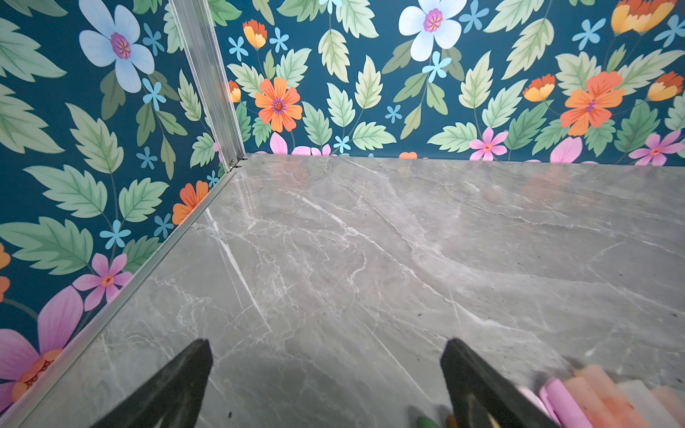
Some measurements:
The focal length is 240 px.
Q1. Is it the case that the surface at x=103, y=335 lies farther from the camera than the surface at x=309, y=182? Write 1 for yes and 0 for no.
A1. 0

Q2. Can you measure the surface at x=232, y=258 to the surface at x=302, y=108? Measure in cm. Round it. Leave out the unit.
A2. 29

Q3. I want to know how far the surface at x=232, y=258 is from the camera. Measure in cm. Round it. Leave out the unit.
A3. 26

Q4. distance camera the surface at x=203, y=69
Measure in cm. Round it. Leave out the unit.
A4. 40

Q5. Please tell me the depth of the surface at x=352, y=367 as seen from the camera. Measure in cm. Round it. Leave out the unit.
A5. 18

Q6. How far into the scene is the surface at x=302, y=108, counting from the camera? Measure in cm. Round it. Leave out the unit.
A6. 43

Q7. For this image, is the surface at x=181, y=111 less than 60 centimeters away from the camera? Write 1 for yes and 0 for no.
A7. 1

